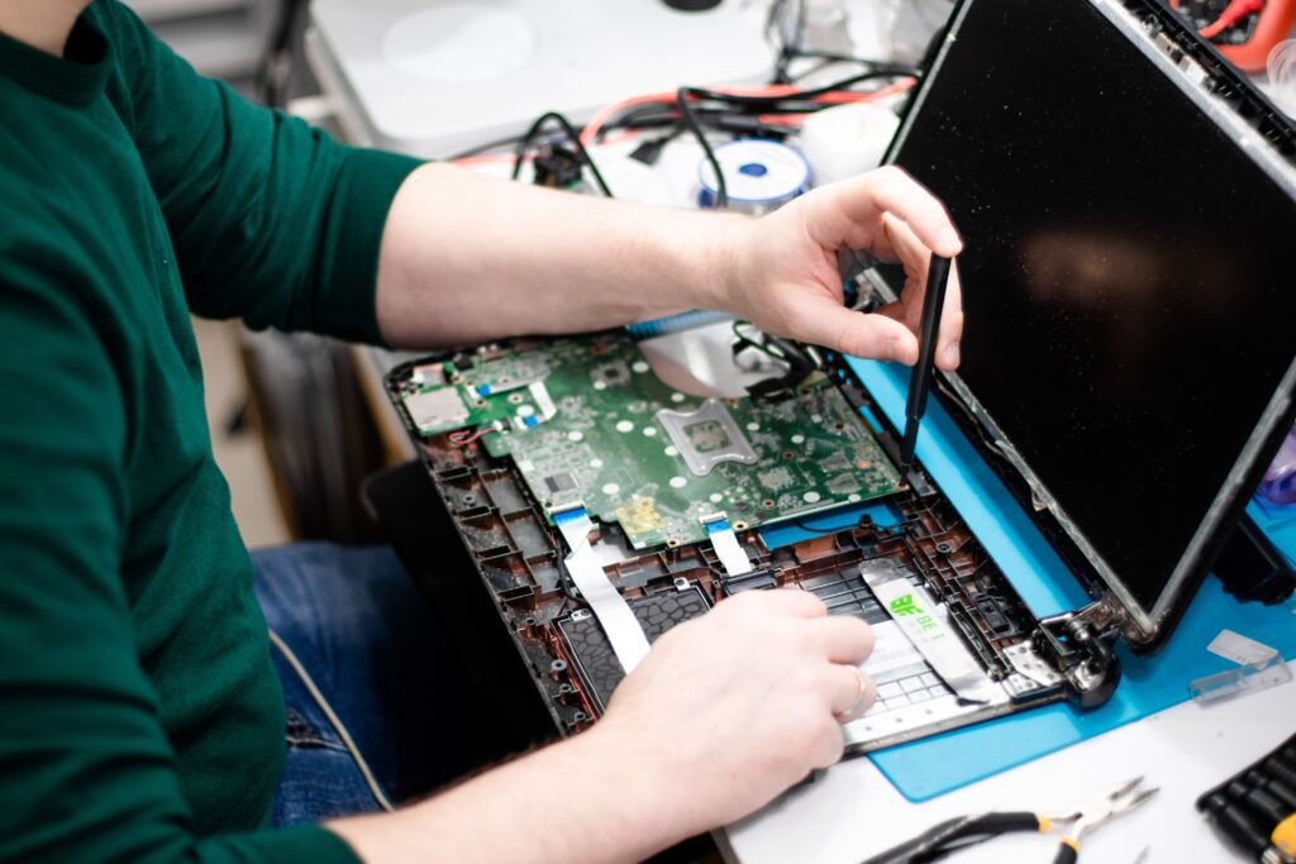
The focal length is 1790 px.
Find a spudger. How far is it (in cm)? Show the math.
Pixel: (923, 357)
Edges: (905, 471), (940, 256)
Size in the image = √((940 - 905)² + (471 - 256)²) = 218 px
Actual size ≈ 11.3 cm
Depth = focal length · actual size / size in the image = 1790 · 11.3 / 218 = 92.8 cm
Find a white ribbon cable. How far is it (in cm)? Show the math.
Pixel: (601, 591)
Edges: (562, 511), (638, 664)
Size in the image = √((638 - 562)² + (664 - 511)²) = 171 px
Actual size ≈ 8.5 cm
Depth = focal length · actual size / size in the image = 1790 · 8.5 / 171 = 89.0 cm
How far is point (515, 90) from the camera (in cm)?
119.8
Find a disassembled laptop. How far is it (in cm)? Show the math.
Pixel: (711, 519)
Edges: (390, 383), (1116, 668)
Size in the image = √((1116 - 390)² + (668 - 383)²) = 780 px
Actual size ≈ 40.5 cm
Depth = focal length · actual size / size in the image = 1790 · 40.5 / 780 = 92.9 cm
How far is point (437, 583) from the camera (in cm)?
104.3
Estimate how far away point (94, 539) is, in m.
0.723
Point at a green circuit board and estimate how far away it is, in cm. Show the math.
Pixel: (652, 439)
Edges: (403, 392), (897, 482)
Size in the image = √((897 - 403)² + (482 - 392)²) = 502 px
Actual size ≈ 27.2 cm
Depth = focal length · actual size / size in the image = 1790 · 27.2 / 502 = 97.0 cm
